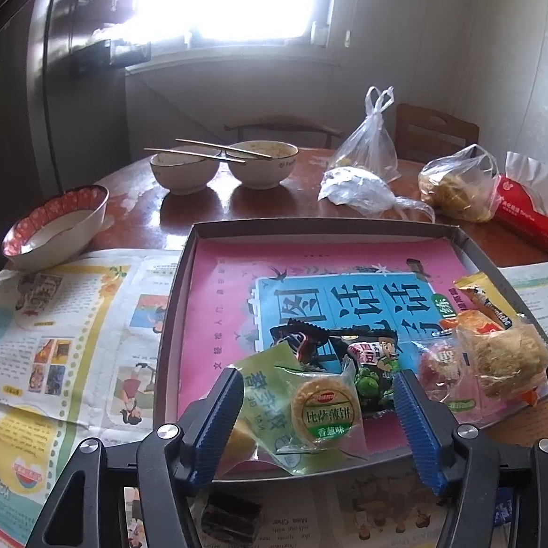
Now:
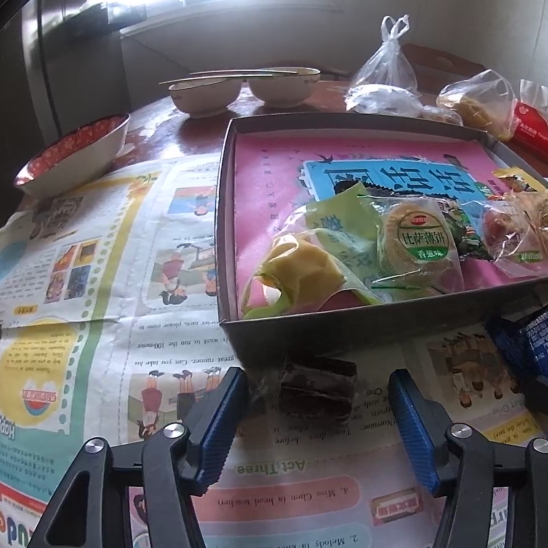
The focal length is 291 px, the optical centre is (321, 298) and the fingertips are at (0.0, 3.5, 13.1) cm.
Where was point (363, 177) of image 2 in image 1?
[311, 300]
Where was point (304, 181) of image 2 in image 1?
[252, 305]
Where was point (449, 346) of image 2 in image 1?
[358, 488]
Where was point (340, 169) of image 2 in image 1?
[291, 290]
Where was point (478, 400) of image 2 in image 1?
[377, 534]
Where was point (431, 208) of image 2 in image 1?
[342, 383]
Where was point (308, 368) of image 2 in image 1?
[221, 509]
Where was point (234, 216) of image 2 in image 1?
[181, 350]
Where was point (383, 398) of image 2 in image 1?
[289, 528]
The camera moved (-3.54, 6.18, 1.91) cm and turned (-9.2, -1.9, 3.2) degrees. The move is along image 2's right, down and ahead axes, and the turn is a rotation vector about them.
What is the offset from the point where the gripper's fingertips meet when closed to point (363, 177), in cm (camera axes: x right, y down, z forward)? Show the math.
Same point in image 1: (311, 300)
Lens distortion: too large to triangulate
Depth by eye ≈ 22.0 cm
Right of the camera ≈ 3.4 cm
Down from the camera ≈ -9.9 cm
Offset = (right, down, depth) - fingertips = (3.4, -9.9, 22.0) - (0.0, 3.5, 13.1) = (3.4, -13.4, 8.9) cm
If I closed now, would that point be between the fingertips? no
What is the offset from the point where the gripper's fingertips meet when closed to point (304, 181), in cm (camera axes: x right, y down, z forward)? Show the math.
Same point in image 1: (252, 305)
Lens distortion: too large to triangulate
Depth by eye ≈ 21.1 cm
Right of the camera ≈ -1.3 cm
Down from the camera ≈ -9.1 cm
Offset = (right, down, depth) - fingertips = (-1.3, -9.1, 21.1) - (0.0, 3.5, 13.1) = (-1.3, -12.6, 8.0) cm
If I closed now, would that point be between the fingertips? no
